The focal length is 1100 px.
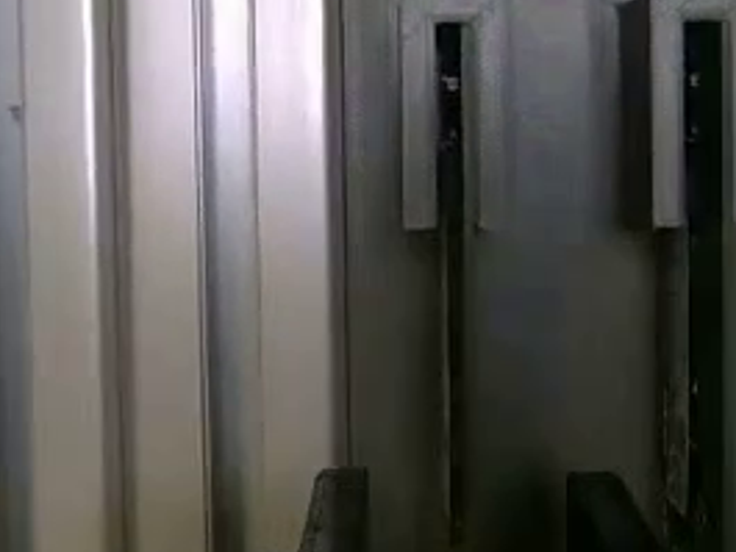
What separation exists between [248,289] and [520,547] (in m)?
0.063

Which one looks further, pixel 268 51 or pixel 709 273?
pixel 268 51

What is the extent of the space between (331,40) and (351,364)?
2.16 inches

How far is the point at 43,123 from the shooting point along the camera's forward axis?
0.185 metres

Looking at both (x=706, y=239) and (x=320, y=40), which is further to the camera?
(x=320, y=40)

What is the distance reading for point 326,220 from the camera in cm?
18.5

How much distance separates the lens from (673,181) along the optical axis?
0.158m

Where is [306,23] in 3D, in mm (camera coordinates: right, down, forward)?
(-10, -43, 182)

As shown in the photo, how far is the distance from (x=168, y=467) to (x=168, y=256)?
0.036 meters

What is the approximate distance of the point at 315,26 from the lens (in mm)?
182

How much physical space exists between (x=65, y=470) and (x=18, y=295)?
3.1 centimetres

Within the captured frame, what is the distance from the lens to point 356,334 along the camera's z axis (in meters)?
0.185

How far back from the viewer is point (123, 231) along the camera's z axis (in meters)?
0.187

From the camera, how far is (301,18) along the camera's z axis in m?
0.182

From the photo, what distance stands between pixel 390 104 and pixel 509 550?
0.252 feet

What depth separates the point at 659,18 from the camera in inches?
6.10

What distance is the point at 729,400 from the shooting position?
15.8 cm

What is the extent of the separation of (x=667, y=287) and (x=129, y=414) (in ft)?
0.305

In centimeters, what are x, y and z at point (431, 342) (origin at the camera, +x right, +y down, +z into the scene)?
(1.1, 1.1, 18.4)

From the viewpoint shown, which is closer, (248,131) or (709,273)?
(709,273)

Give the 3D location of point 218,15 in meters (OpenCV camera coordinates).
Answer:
(-0.026, -0.045, 0.184)
